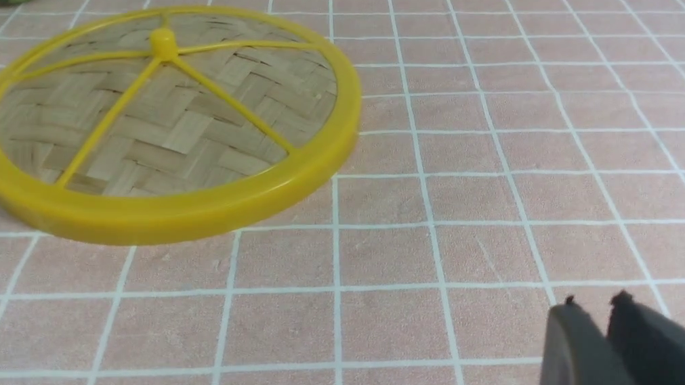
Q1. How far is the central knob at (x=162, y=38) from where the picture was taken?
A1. Somewhere near 13.7 inches.

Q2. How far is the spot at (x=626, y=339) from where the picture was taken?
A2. Somewhere near 3.8 inches.

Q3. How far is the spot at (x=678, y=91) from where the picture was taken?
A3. Somewhere near 15.6 inches.

